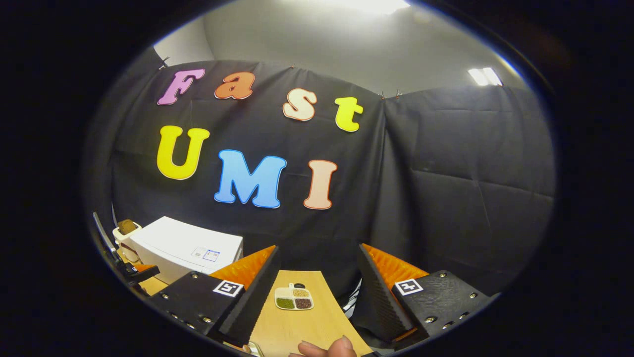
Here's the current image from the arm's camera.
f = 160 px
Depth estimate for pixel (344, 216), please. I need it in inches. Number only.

32.0

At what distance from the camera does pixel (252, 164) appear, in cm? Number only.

67.1

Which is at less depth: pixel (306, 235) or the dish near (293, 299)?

dish near (293, 299)

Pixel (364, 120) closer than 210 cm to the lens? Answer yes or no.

yes

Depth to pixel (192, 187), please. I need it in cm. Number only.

56.6

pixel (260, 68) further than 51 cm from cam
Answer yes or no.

yes

